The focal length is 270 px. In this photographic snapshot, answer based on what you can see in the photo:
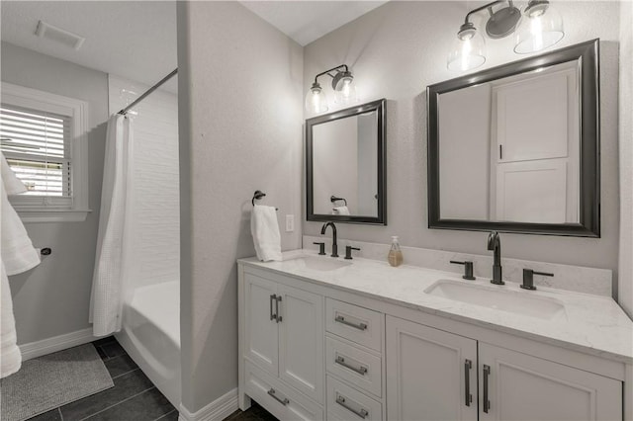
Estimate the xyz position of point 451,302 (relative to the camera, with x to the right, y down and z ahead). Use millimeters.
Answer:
(495, 339, 989)

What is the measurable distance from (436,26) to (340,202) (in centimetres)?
117

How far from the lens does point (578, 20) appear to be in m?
1.14

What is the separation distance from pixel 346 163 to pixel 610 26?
134 centimetres

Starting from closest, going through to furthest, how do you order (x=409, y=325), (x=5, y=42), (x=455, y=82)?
(x=409, y=325) < (x=455, y=82) < (x=5, y=42)

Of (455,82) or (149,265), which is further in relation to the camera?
(149,265)

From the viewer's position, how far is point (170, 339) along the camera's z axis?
169 centimetres

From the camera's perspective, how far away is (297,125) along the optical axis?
6.94 feet

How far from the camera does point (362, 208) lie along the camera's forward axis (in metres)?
1.82

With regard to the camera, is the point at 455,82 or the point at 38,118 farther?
the point at 38,118

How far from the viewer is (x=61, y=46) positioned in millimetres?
2150

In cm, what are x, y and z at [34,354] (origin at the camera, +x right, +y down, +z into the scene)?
(-230, 117, 219)

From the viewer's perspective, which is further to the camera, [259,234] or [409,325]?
[259,234]

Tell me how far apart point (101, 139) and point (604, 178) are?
3.54m

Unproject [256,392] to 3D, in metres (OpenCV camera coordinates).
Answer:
(-0.35, 1.06, 1.57)

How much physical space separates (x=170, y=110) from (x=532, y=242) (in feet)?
10.7

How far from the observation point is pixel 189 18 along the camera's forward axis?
1.46 metres

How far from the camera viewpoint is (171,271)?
286cm

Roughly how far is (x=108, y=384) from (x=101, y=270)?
896mm

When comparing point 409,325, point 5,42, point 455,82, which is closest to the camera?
point 409,325

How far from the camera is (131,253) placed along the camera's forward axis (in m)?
2.46

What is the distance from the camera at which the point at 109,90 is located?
2568mm

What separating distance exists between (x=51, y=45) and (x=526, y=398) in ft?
11.7
